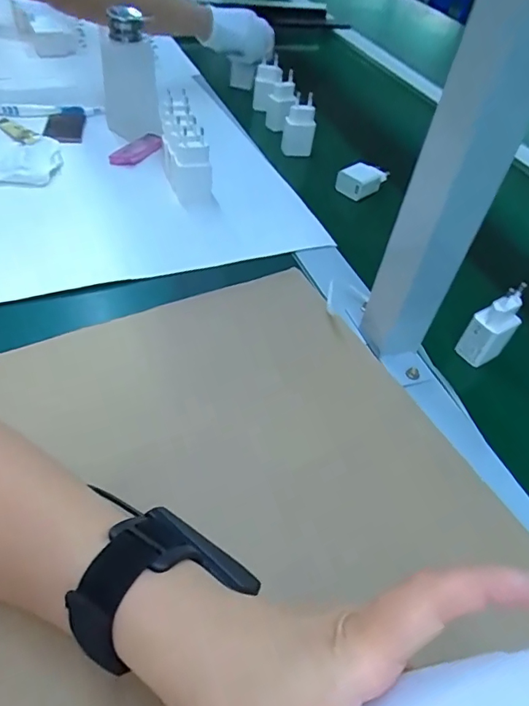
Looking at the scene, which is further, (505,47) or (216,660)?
(505,47)

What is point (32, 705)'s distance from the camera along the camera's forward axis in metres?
0.25

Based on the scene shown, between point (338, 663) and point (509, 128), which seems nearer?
point (338, 663)

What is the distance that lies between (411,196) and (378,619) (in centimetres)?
27.8

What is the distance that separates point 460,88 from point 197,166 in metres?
0.31

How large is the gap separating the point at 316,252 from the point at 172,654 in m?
0.42

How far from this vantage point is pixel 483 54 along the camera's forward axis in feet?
0.89

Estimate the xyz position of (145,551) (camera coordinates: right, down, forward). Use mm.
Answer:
(-51, 86, 211)

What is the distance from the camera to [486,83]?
277mm

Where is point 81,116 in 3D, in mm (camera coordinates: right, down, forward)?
(-249, -321, 666)

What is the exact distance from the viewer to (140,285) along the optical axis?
46.4 cm

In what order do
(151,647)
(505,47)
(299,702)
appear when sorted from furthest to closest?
(505,47) > (151,647) > (299,702)

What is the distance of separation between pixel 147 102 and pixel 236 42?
0.18 meters

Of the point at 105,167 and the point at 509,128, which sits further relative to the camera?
the point at 105,167

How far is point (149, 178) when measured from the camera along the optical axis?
1.974 feet

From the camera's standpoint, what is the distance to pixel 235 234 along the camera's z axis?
0.65m

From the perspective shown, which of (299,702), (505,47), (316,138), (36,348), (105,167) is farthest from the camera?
(316,138)

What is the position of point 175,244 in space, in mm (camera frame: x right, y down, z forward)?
(-121, -147, 662)

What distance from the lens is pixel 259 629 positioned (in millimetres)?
181

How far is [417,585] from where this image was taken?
0.16 meters

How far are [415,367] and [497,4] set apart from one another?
0.829ft

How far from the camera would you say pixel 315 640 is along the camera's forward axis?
0.17m

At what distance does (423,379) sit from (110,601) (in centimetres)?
30.5
